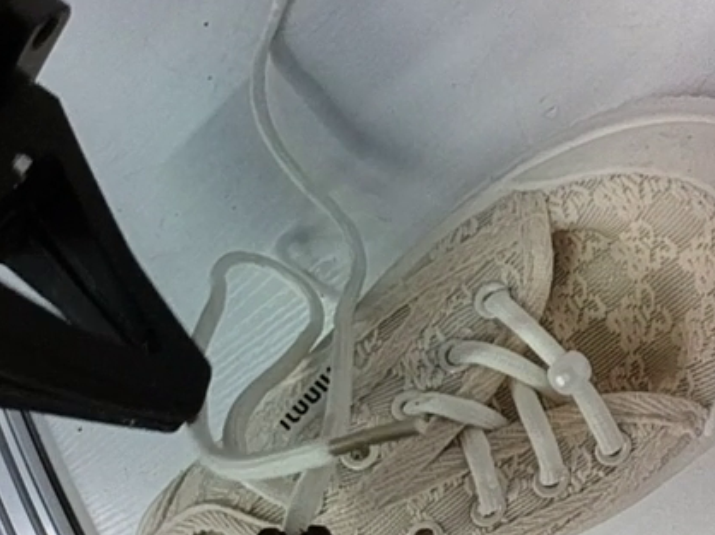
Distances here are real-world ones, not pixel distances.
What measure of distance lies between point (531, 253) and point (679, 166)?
41 millimetres

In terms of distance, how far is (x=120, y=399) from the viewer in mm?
110

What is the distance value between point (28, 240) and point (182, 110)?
0.438 ft

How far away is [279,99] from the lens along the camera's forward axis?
22.2cm

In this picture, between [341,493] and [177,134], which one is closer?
[341,493]

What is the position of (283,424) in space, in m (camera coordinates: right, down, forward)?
(-0.019, 0.042, 0.153)

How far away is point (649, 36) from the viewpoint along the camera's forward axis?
0.168 metres

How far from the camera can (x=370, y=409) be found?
0.138 meters

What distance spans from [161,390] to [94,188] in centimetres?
4.7

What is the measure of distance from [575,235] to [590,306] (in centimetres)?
1.9

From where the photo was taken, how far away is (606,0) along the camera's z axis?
0.571 feet

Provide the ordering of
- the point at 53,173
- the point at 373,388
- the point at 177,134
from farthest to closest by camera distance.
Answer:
the point at 177,134 > the point at 373,388 > the point at 53,173

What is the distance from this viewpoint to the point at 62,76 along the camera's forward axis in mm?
279

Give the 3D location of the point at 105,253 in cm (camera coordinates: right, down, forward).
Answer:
(-5.5, -0.3, 12.0)

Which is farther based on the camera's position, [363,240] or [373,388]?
[363,240]

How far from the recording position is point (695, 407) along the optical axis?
0.386 feet

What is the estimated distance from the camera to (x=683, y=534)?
0.511 feet

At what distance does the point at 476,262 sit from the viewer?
0.461 ft

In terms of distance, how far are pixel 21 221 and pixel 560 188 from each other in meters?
0.127

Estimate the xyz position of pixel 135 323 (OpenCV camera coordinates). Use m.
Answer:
(-0.049, 0.013, 0.124)

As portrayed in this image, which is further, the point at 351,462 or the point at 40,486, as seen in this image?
the point at 40,486

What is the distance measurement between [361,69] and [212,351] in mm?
124

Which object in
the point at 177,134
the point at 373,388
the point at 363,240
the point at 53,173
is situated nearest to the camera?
the point at 53,173
